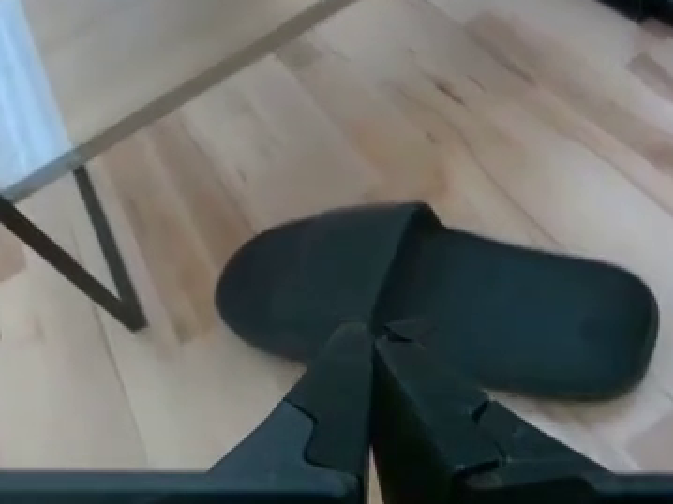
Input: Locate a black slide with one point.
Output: (x=460, y=306)
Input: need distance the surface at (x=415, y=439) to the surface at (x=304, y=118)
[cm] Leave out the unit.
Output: 41.8
